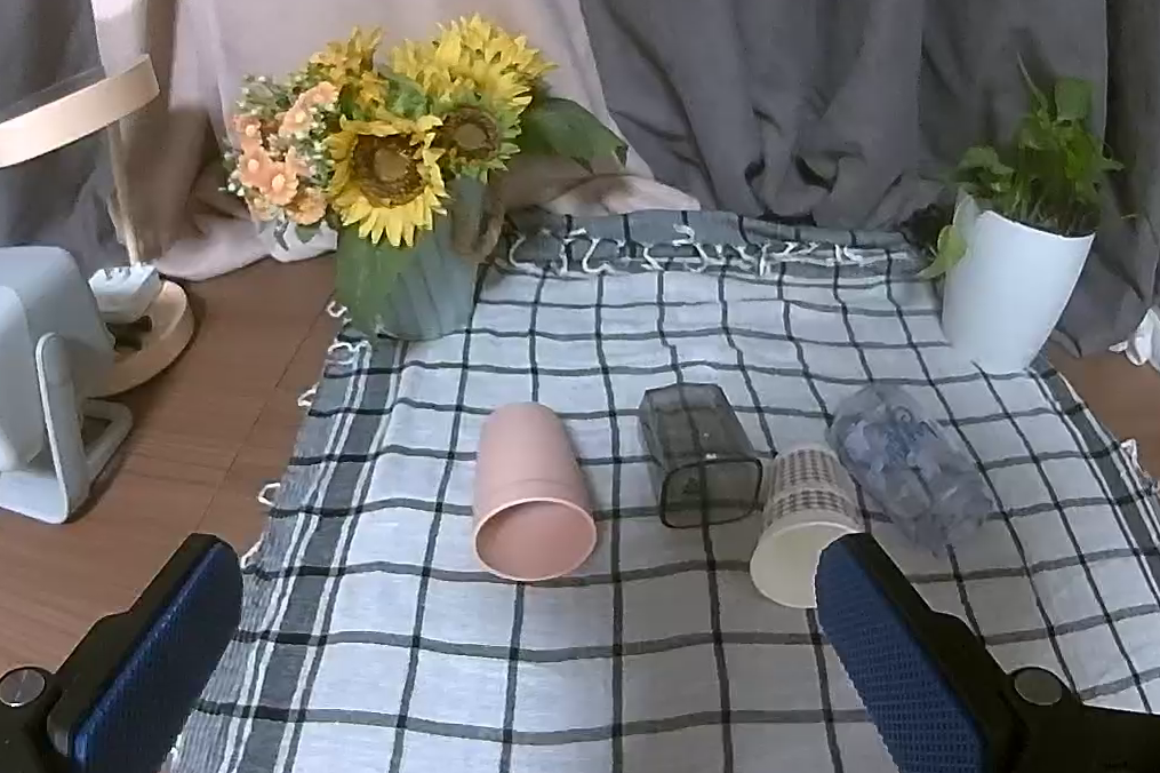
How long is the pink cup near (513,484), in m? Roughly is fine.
0.12 m or so.
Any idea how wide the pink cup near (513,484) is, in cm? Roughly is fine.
Roughly 7 cm.
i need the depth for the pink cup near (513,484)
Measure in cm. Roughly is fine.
The pink cup near (513,484) sits about 40 cm away.
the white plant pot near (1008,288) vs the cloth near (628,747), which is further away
The white plant pot.
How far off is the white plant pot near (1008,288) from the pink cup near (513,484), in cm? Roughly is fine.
45 cm or so.
